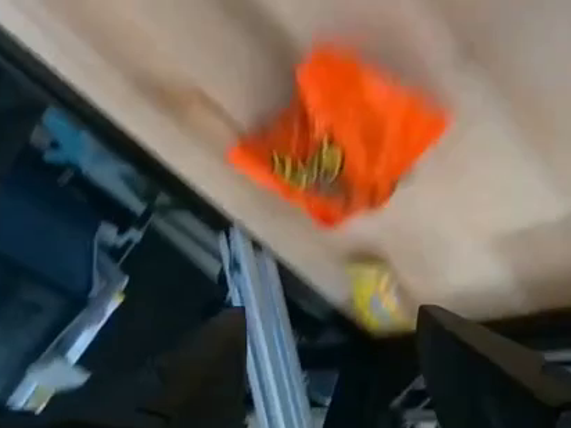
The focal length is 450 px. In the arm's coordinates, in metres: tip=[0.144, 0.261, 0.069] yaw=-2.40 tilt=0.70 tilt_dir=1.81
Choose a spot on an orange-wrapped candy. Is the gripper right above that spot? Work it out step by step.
Orange-wrapped candy: pixel (334, 129)
Where the gripper would land: (404, 169)
Offset right in the image ~ -0.022 m
Offset up in the image ~ 0.015 m
Image right, in the arm's axes = (cos(yaw), sin(yaw)) = (cos(-2.40), sin(-2.40)) = (-0.737, -0.675)
Image up, in the arm's axes = (-sin(yaw), cos(yaw)) = (0.675, -0.737)
Move = offset right * image right + offset up * image up = -0.022 * (-0.737, -0.675) + 0.015 * (0.675, -0.737) = (0.026, 0.004) m
New position = tip + move = (0.144, 0.261) + (0.026, 0.004) = (0.170, 0.265) m
Length of the move = sqrt(0.026**2 + 0.004**2) = 0.026 m
Lined up (within 0.02 m)? 0.026 >= 0.02, so no
